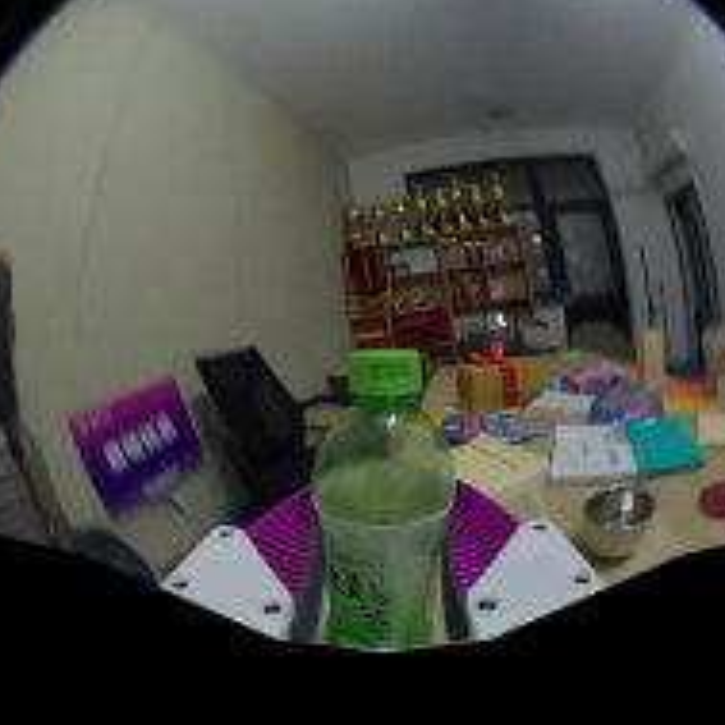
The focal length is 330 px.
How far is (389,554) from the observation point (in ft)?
0.316

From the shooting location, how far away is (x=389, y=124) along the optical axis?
2681 mm

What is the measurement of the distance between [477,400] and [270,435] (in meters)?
0.976

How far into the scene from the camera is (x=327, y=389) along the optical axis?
2768 mm

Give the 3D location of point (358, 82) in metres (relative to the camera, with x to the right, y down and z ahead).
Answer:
(-0.079, -2.203, 1.948)

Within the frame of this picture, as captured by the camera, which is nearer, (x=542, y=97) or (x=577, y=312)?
(x=542, y=97)

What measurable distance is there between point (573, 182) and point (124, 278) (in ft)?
13.252

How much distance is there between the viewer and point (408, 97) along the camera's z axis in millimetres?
2227

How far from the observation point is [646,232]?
2.517 metres

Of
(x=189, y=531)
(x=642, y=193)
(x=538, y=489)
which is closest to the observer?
(x=538, y=489)

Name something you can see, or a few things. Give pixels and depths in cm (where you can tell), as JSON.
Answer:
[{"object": "table", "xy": [680, 523]}, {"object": "green plastic bottle", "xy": [381, 515], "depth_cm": 9.5}, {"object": "metal bowl", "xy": [619, 515], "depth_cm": 23.1}, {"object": "green cap", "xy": [389, 377], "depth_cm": 10.4}]

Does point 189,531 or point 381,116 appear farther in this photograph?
point 381,116

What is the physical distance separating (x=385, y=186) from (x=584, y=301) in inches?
99.21

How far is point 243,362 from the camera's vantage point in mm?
1489

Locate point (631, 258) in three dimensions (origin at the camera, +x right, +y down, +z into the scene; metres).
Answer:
(2.936, -1.114, 2.652)

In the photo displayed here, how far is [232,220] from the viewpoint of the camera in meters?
1.709

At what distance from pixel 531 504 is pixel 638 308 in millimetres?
3746

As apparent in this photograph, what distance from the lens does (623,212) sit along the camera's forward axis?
2.578 m
